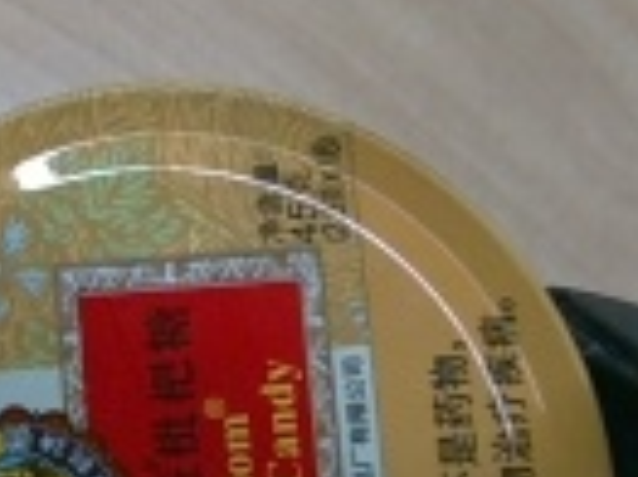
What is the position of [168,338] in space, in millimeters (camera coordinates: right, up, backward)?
(-11, -7, -73)

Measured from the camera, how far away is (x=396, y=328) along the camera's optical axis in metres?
0.077

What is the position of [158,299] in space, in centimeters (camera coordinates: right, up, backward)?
(-1.1, -0.4, -7.4)

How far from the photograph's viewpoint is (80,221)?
0.074m

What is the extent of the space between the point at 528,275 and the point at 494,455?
0.013 metres

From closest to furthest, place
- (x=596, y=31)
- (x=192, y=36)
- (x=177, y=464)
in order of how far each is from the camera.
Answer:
(x=177, y=464) → (x=192, y=36) → (x=596, y=31)

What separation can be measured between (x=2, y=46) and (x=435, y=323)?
0.142m

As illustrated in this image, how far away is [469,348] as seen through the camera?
7.8cm

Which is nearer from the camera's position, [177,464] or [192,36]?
[177,464]

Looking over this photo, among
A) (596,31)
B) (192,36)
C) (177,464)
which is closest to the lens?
(177,464)

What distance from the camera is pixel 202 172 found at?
76 millimetres

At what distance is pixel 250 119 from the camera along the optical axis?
0.077m

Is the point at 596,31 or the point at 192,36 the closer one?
the point at 192,36

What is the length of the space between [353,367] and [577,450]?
0.016 metres

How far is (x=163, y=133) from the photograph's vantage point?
0.076m

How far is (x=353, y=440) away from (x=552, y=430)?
1.4 cm

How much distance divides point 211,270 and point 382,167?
14 mm

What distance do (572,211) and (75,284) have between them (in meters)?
0.157

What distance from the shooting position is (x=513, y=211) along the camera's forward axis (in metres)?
0.213

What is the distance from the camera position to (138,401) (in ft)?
0.237

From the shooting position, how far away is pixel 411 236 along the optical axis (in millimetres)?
78

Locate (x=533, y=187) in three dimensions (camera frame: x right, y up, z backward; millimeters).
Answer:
(38, 9, -215)

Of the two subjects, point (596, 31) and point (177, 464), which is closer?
point (177, 464)
